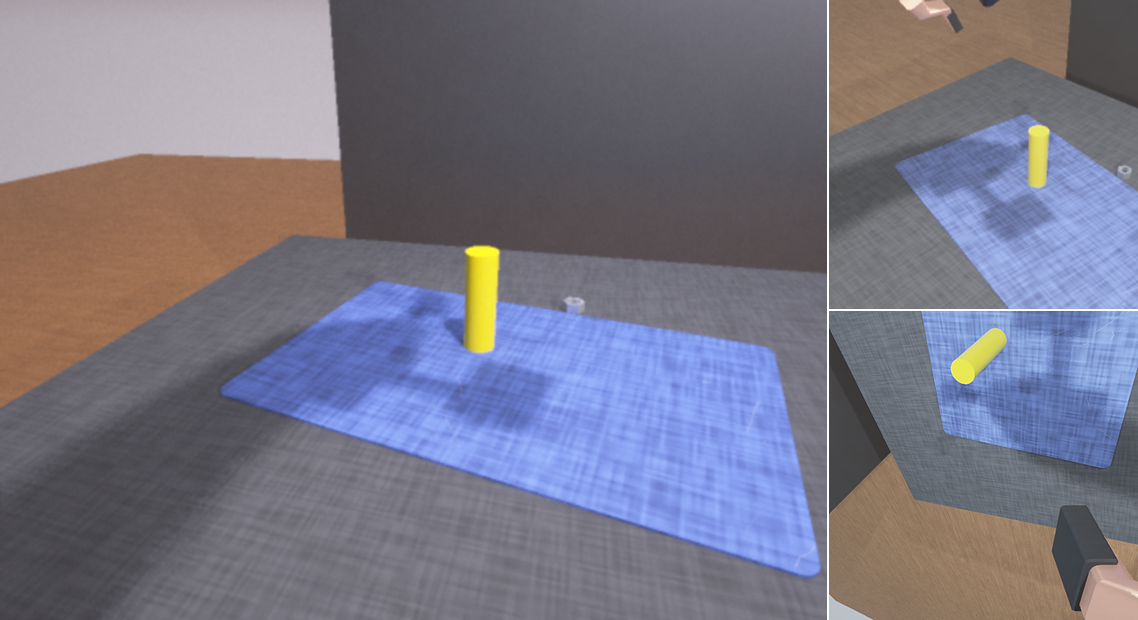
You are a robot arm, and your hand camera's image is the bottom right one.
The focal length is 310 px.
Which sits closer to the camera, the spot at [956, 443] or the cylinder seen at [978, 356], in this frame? the cylinder seen at [978, 356]
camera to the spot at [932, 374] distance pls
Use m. 0.457 m
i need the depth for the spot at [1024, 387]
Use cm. 40.5 cm
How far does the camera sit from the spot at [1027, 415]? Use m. 0.431 m
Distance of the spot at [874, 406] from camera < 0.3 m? no
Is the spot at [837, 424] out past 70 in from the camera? no
